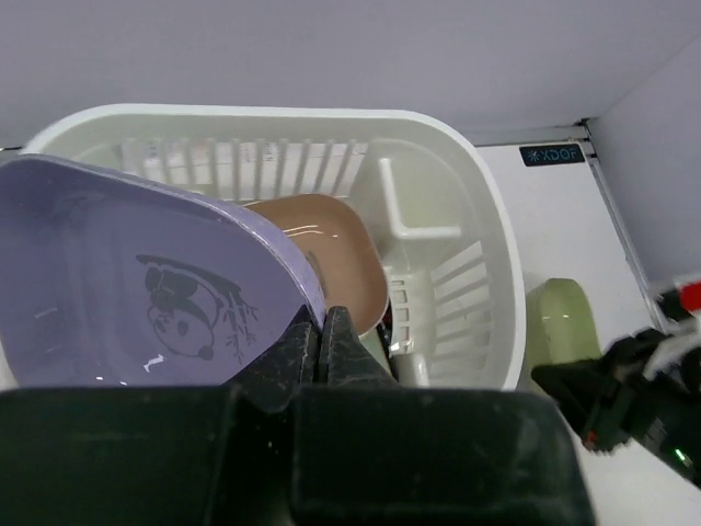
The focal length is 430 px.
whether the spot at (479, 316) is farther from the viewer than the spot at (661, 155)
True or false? false
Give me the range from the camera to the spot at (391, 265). 19.3 inches
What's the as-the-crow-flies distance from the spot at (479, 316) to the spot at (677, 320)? 6.2 inches
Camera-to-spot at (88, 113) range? 13.5 inches
